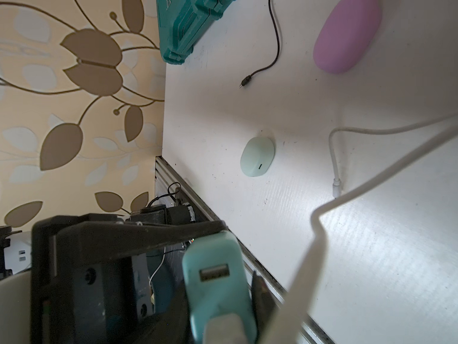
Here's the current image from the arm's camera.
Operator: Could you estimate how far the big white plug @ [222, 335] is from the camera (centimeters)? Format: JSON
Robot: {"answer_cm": 6.9}
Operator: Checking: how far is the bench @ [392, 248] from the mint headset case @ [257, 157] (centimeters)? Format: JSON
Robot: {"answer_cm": 16.7}
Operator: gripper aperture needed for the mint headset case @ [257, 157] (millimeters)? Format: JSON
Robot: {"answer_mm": 43}
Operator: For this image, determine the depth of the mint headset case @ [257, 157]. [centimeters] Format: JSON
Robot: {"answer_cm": 28.2}
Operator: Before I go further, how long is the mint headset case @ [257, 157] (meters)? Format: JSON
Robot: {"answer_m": 0.062}
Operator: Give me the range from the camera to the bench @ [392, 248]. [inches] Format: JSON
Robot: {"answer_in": 7.1}
